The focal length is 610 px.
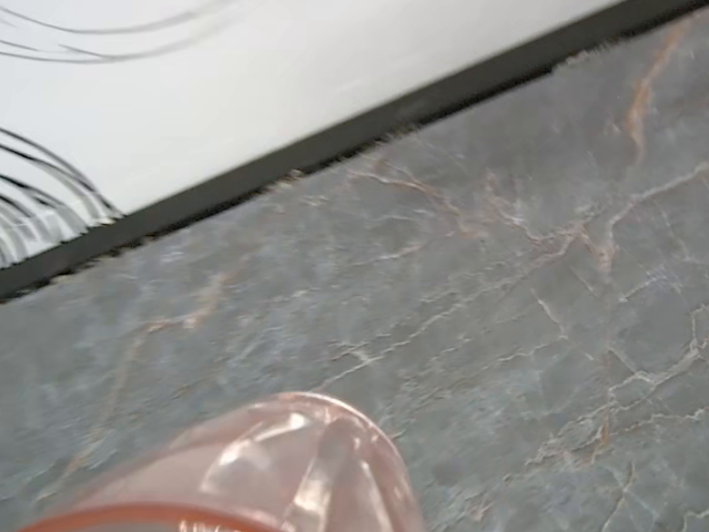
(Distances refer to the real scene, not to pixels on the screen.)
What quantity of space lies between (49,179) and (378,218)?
22.7cm

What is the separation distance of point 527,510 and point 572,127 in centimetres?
18.6

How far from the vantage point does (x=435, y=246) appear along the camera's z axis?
1.100 ft

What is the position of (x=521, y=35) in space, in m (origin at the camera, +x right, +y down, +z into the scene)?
(0.104, -0.135, 0.365)

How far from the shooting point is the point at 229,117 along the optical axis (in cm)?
40.0

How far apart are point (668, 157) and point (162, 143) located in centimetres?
30.8

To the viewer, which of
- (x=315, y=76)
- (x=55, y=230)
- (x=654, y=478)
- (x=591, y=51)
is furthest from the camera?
(x=55, y=230)

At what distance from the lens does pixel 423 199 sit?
1.137 ft

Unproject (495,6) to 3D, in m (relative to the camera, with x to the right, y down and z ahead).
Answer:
(0.084, -0.143, 0.346)

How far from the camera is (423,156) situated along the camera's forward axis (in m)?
0.354

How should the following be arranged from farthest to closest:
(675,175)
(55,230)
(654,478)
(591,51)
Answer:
(55,230)
(591,51)
(675,175)
(654,478)

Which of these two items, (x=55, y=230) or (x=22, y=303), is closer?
(x=22, y=303)

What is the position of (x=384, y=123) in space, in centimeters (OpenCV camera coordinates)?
(2.1, -8.6, 39.1)

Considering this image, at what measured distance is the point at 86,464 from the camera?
1.273 ft

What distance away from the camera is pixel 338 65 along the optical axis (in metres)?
0.372

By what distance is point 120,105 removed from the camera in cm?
38.1

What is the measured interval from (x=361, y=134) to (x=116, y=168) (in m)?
0.166

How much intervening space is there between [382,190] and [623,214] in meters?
0.136

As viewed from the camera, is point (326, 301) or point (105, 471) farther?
point (105, 471)

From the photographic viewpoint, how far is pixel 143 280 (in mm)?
413

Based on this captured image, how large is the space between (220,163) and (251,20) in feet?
0.382

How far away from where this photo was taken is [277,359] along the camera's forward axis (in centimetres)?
35.5

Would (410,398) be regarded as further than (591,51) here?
No
